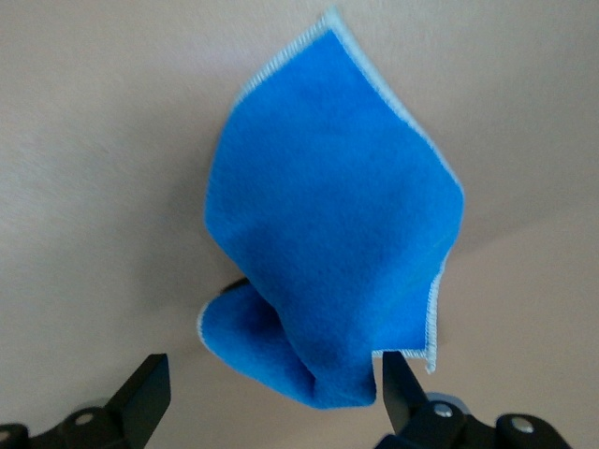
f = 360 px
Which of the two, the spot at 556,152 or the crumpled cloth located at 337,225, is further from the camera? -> The spot at 556,152.
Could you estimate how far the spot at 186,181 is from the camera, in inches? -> 7.5in.
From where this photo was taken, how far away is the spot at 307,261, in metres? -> 0.150m.
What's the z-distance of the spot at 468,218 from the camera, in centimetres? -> 21.0cm.
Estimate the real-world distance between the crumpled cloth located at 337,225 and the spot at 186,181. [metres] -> 0.087m.
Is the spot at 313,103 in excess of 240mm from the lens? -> No.
